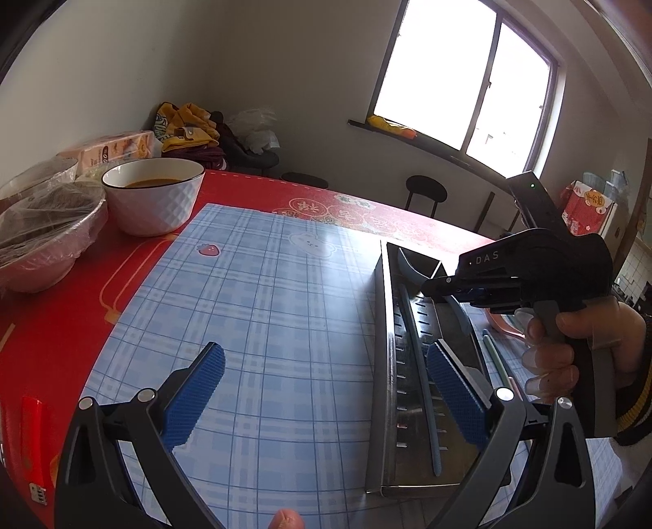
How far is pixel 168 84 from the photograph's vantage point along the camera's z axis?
0.60 meters

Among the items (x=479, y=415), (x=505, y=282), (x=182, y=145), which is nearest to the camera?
(x=479, y=415)

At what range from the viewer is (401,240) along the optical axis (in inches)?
17.39

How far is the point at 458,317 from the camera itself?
0.762 ft

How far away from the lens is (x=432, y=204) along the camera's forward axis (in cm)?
131.4

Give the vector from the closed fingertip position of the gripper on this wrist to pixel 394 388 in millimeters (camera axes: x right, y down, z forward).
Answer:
(43, 36, 5)

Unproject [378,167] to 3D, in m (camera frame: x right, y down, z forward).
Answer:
(0.286, -0.545, 1.226)

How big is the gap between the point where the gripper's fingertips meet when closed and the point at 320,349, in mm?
74

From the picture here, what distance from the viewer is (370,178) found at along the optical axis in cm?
125.4

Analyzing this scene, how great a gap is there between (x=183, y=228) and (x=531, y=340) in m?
0.39

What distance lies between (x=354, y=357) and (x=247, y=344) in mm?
88

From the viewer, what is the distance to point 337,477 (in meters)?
0.11

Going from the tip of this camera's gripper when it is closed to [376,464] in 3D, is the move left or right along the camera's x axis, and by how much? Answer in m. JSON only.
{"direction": "right", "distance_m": 0.029}

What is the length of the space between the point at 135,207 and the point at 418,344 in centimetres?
33.1

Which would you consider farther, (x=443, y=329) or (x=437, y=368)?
(x=443, y=329)

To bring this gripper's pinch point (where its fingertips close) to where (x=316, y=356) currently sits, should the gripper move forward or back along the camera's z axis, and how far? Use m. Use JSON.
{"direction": "forward", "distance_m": 0.061}

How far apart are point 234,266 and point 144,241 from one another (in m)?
0.13

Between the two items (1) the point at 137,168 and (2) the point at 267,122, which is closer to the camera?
(1) the point at 137,168

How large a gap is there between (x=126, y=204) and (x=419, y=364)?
13.47 inches

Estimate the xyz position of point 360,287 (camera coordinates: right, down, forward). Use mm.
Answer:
(42, 19, 286)

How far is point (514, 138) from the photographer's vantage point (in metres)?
1.25

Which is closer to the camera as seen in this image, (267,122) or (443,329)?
(443,329)

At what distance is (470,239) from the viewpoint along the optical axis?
0.59 metres

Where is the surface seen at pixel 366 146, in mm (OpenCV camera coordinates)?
(219, -637, 1162)

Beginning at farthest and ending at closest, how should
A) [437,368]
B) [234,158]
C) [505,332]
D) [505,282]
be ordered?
[234,158]
[505,332]
[505,282]
[437,368]

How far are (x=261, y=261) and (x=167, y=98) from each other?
90.1 cm

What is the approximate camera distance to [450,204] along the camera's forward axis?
1369 mm
